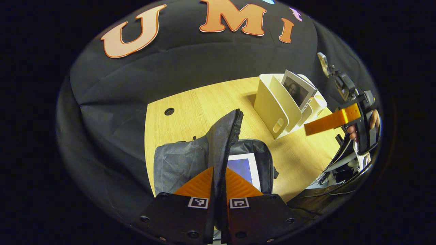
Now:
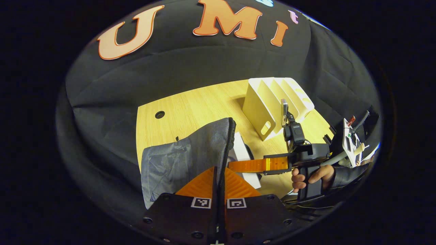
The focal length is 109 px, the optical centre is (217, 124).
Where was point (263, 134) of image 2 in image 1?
[275, 132]
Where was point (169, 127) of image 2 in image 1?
[178, 124]
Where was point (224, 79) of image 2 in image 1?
[234, 76]
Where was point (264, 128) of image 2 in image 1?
[276, 125]
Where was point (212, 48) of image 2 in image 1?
[220, 44]
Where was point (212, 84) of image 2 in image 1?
[222, 81]
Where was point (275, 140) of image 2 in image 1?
[287, 138]
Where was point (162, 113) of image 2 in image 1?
[172, 110]
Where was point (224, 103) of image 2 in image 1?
[235, 101]
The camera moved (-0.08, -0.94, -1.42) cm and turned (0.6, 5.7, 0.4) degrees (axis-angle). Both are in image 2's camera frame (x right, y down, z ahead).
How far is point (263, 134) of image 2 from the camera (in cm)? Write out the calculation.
Match in image 1: (275, 132)
Lens distortion: too large to triangulate
Depth by eye ≈ 45.0 cm
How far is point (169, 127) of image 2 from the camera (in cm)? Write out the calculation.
Match in image 1: (178, 124)
Lens distortion: small
With the camera's turn undone = (178, 124) rotated by (-0.6, -5.7, -0.4) degrees = (165, 125)
Disparity in x = 165 − 169 = -4 px, too small to triangulate
Depth by eye ≈ 48.3 cm
